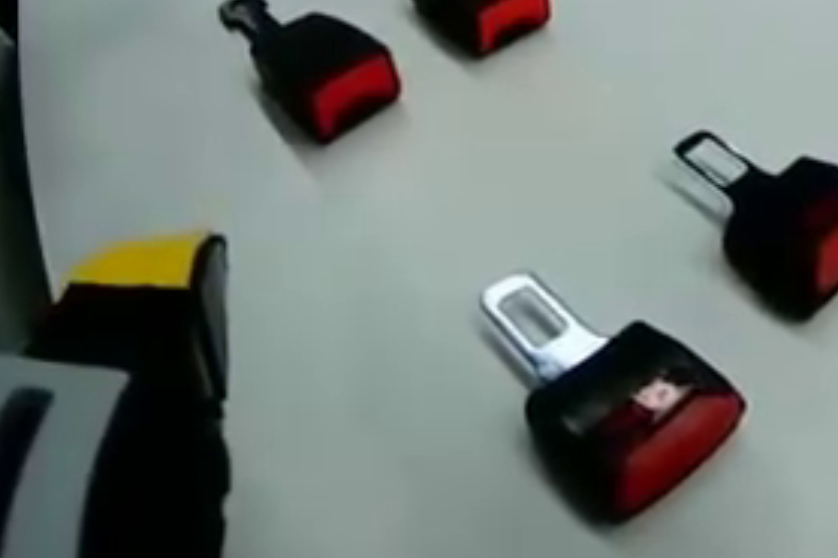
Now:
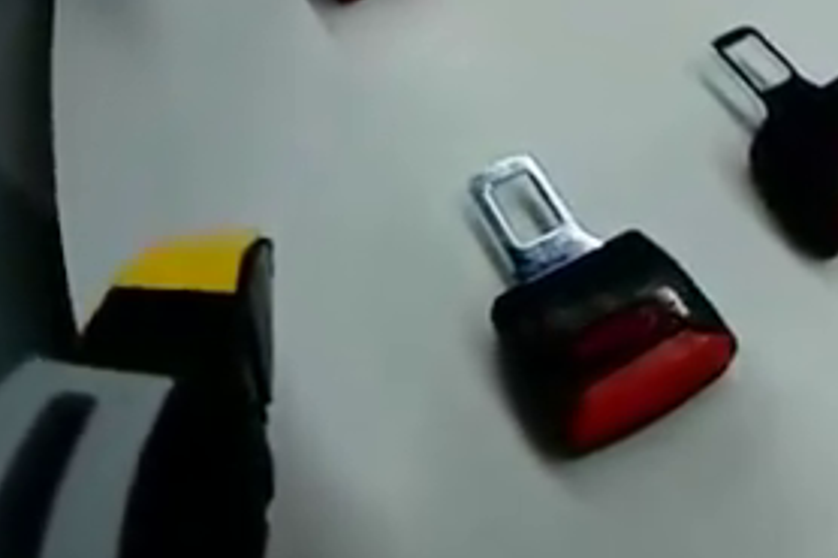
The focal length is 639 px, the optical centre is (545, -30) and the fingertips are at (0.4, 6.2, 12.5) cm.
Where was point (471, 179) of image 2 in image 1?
[478, 299]
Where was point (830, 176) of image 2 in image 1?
[797, 250]
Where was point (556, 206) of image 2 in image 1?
[559, 313]
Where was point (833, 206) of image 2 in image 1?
[804, 275]
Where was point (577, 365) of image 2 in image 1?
[611, 441]
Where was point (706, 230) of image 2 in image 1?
[696, 313]
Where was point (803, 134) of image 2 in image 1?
[767, 218]
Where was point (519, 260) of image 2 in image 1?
[537, 364]
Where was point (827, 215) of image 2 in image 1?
[800, 284]
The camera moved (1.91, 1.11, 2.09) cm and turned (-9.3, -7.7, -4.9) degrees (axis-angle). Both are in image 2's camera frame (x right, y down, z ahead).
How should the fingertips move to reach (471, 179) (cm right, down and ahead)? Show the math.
Same point in image 1: (478, 299)
Lens distortion: too large to triangulate
Depth by eye ≈ 19.6 cm
Right of the camera ≈ -2.4 cm
Down from the camera ≈ 6.7 cm
Offset = (right, down, depth) - fingertips = (-2.4, 6.7, 19.6) - (0.4, 6.2, 12.5) = (-2.8, 0.5, 7.1) cm
Is that point where the fingertips would close? no
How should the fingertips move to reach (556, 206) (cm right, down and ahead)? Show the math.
Same point in image 1: (559, 313)
Lens distortion: significant, but it mostly cancels in the depth
With the camera's turn undone = (559, 313) rotated by (9.3, 7.7, 4.9) degrees = (618, 195)
Shift in x = 618 - 556 = 62 px
Pixels from centre = 618 - 545 = 73 px
Depth = (focal length * move right - pixels from centre * move ahead) / shift = (639 * 1.91 - 73 * 2.09) / 62 = (1220.49 - 152.57) / 62 = 1067.92 / 62 = 17.2 cm
Right of the camera ≈ 0.3 cm
Down from the camera ≈ 6.7 cm
Offset = (right, down, depth) - fingertips = (0.3, 6.7, 17.2) - (0.4, 6.2, 12.5) = (-0.1, 0.5, 4.7) cm
Is that point where the fingertips would close? no
